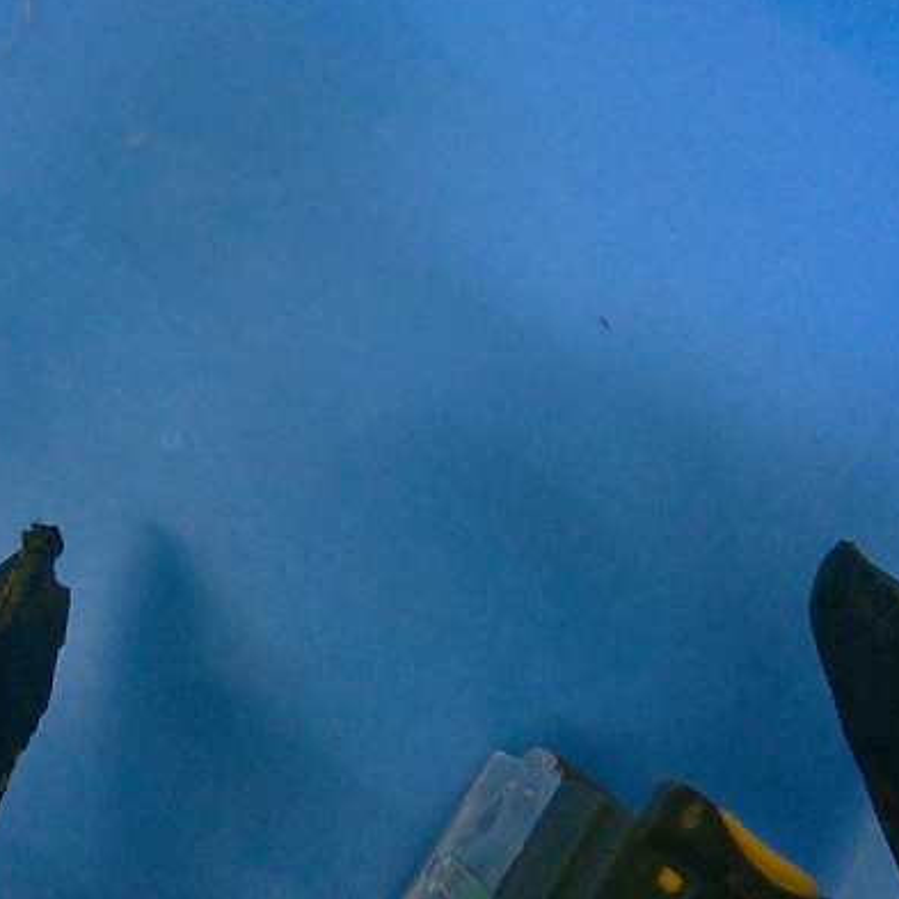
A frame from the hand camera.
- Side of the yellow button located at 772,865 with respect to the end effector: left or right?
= right
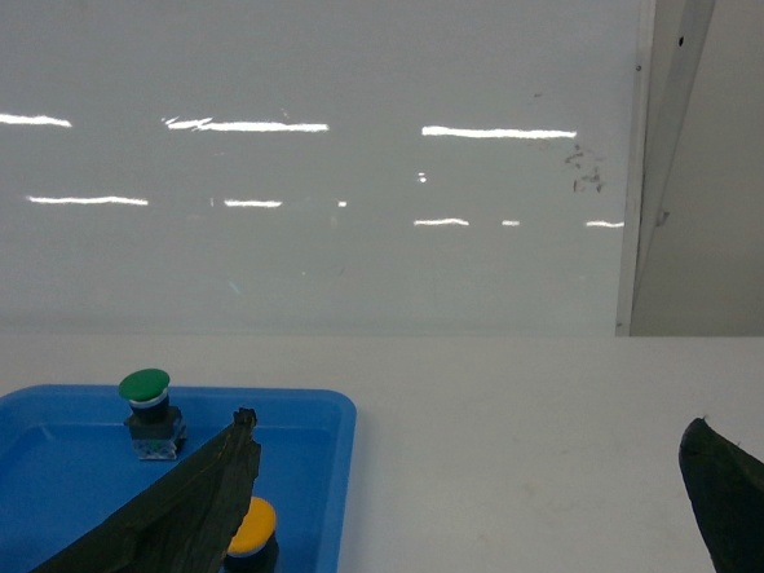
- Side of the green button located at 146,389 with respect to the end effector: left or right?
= left
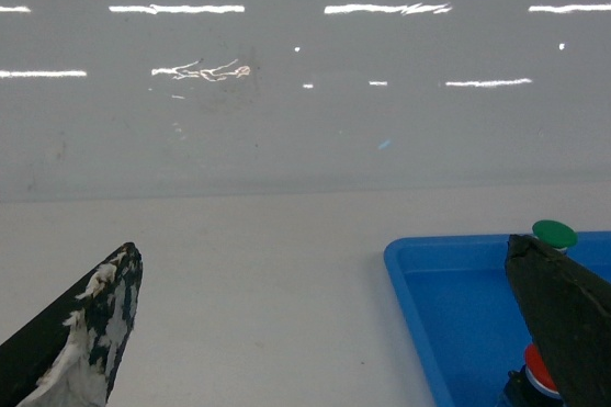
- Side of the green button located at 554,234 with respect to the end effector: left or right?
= right
